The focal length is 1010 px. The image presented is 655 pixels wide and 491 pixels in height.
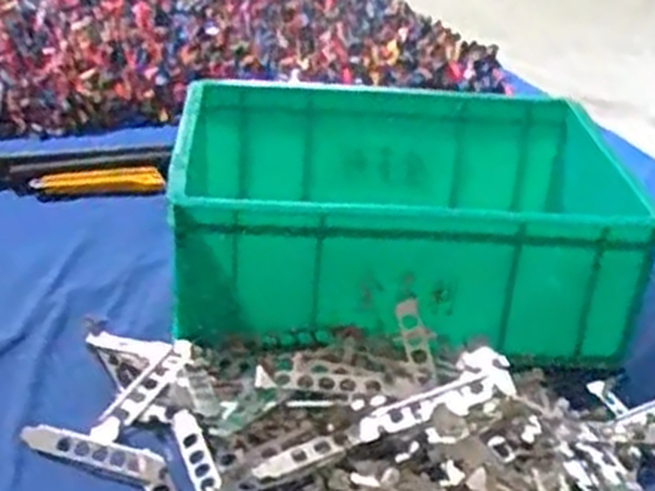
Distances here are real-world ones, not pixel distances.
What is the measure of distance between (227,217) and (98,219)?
0.343 meters

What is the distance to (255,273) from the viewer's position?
83.4cm

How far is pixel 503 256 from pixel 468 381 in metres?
0.148

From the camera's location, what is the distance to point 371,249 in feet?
2.730

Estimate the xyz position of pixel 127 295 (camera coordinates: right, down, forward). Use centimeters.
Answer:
(-18.9, 4.7, 95.0)

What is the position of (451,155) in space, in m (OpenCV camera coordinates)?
(0.137, -0.099, 1.123)

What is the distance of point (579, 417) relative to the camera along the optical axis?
751mm

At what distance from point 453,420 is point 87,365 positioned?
1.030ft

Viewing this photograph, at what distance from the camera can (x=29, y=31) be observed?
1.592 m

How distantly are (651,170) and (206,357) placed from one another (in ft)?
2.732

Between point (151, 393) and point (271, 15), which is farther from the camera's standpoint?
point (271, 15)

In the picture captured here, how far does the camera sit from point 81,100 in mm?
1356

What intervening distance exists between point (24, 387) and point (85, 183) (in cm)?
41.4

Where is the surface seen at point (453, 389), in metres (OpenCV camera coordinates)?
(0.090, 0.103, 0.722)

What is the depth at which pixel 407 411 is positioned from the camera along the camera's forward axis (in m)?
0.728

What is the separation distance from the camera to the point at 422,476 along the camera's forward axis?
708 millimetres

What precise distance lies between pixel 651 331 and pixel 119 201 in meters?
0.585

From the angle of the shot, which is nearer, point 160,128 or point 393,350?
point 393,350

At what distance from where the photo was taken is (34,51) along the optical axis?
4.869ft

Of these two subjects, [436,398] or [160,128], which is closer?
[436,398]

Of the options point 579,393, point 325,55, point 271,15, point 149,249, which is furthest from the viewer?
point 271,15

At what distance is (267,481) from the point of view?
27.48 inches

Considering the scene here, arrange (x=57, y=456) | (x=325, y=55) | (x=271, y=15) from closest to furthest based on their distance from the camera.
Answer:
(x=57, y=456) → (x=325, y=55) → (x=271, y=15)
